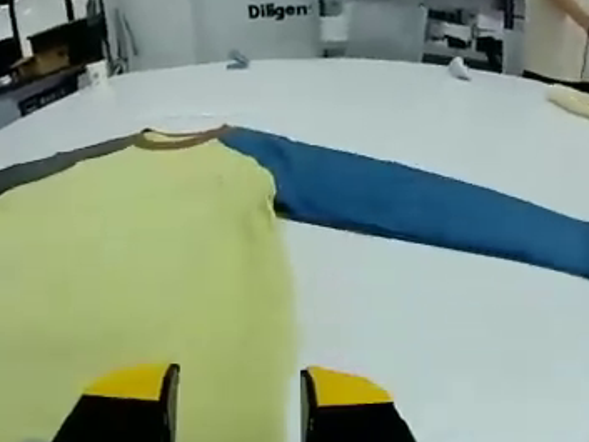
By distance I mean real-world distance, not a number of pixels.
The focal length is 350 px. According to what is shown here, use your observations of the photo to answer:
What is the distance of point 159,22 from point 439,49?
200.6cm

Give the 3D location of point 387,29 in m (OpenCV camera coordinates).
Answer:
(0.542, -1.004, 1.647)

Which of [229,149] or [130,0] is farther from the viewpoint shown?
[130,0]

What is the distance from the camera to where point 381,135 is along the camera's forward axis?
431 millimetres

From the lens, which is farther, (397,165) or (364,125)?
(364,125)

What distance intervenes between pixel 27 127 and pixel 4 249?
57.1cm

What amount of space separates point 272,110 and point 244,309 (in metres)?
0.404

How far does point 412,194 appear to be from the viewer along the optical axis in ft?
0.992

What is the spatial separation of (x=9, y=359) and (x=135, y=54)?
9.394 feet

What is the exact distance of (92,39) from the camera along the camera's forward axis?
2.173m

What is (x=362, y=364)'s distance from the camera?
0.169m

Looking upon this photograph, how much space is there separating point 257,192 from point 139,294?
0.136 meters

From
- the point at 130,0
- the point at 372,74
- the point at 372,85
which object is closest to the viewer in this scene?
the point at 372,85

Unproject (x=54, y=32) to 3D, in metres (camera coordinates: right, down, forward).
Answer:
(-2.289, -1.898, 2.513)

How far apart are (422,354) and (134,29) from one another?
293.1cm

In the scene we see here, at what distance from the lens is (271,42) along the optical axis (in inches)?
99.25

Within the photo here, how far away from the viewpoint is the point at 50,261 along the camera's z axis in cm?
22.7

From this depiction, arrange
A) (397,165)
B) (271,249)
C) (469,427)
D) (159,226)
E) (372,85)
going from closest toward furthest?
(469,427) → (271,249) → (159,226) → (397,165) → (372,85)

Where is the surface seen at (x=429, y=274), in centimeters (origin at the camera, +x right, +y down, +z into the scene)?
(9.1, 3.5, 22.3)

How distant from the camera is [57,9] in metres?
2.757

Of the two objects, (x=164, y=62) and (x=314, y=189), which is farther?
(x=164, y=62)

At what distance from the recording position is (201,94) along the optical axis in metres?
0.670

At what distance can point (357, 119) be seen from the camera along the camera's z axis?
491 mm
